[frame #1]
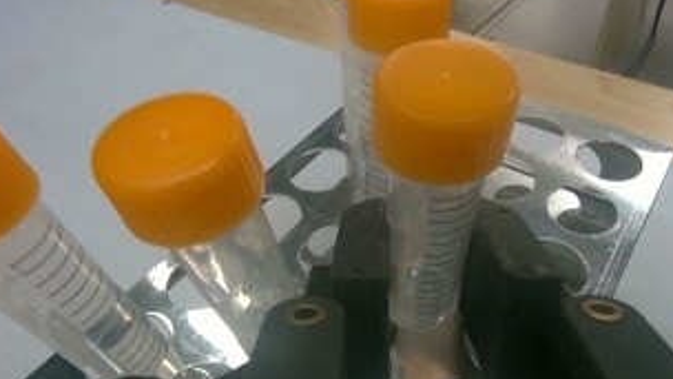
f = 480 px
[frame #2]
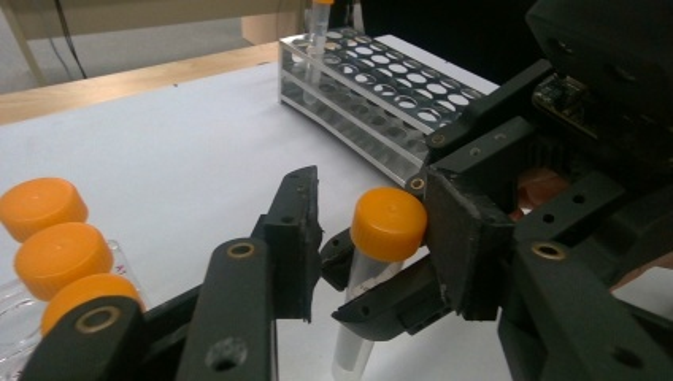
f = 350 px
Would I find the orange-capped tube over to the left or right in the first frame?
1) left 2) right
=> 2) right
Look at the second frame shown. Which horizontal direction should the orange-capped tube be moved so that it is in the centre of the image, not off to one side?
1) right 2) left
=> 1) right
